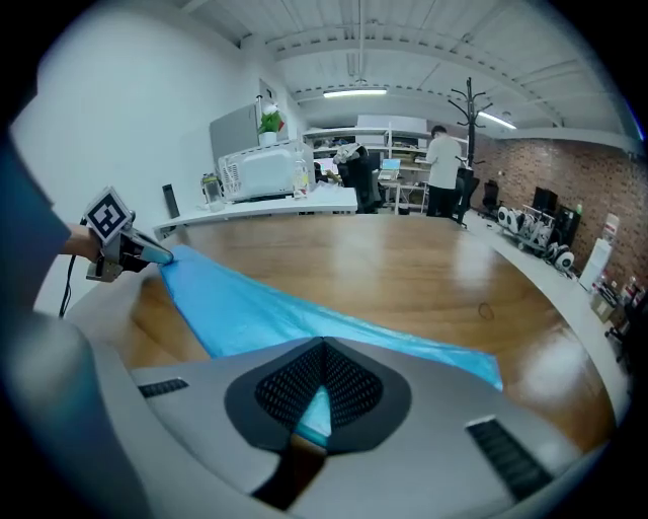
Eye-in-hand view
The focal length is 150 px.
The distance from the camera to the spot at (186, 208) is 889 mm.
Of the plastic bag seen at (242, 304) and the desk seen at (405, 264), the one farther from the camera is the desk.
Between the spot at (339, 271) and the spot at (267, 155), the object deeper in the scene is the spot at (267, 155).
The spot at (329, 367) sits 95 mm from the camera.
